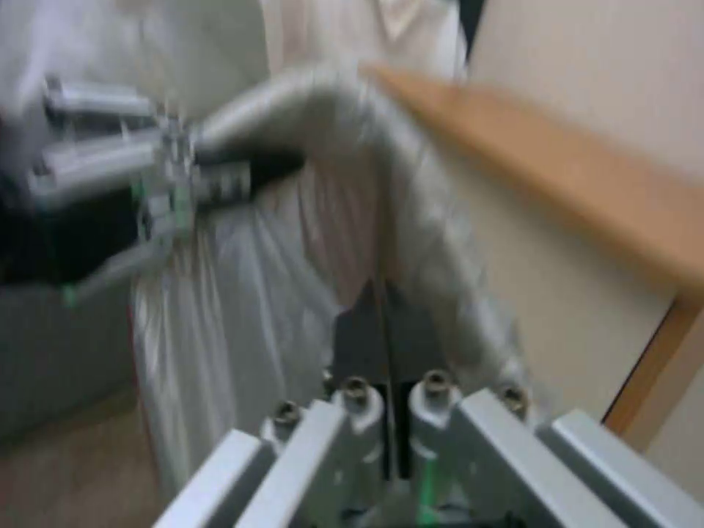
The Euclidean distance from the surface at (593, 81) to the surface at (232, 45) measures 20.9 in.
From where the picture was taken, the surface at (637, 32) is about 19.4 in away.
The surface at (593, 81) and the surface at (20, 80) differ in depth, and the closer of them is the surface at (20, 80).
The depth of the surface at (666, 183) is 15.7 in.
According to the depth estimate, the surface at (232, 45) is 14.3 in from the camera.
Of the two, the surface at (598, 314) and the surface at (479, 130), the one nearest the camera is the surface at (598, 314).
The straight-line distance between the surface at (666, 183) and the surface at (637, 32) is 8.0 in.
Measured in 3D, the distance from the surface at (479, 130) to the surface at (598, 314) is 6.7 in.
